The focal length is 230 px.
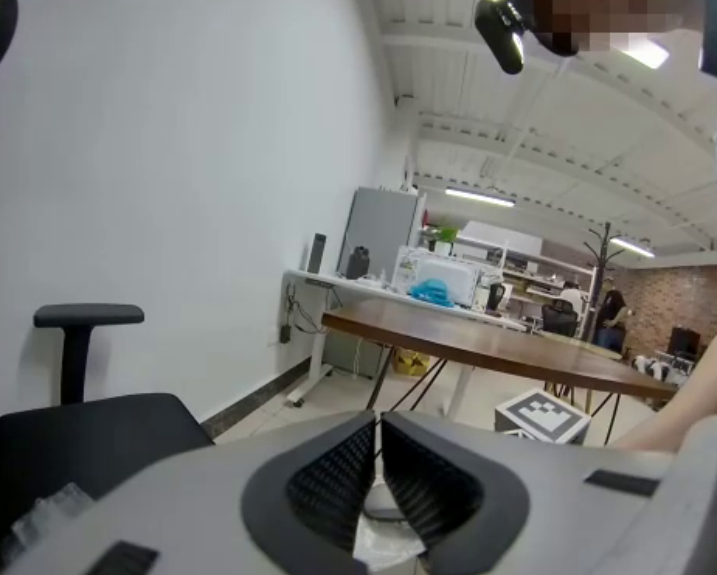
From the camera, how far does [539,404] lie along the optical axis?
0.17 m

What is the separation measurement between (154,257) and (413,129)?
8.795ft

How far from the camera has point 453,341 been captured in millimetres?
457

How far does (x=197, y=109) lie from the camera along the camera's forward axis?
0.51 meters

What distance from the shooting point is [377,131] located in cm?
187.4

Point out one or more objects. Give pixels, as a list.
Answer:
- bag (48, 515)

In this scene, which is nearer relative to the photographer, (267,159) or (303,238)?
(267,159)

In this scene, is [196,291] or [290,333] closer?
[196,291]

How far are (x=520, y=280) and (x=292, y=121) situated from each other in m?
4.01

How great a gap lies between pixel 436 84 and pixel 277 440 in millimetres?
2846

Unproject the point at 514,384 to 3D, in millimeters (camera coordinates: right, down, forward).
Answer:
(1715, 1072, 2156)

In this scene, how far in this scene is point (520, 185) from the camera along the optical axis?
3098mm

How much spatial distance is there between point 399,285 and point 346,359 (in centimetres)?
86.9

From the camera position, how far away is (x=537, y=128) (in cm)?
186.2

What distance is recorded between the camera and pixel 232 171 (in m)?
0.71

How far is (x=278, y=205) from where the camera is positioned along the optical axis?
1.00 metres

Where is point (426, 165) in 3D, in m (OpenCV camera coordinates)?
(1.089, -2.018, 3.526)

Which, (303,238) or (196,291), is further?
(303,238)
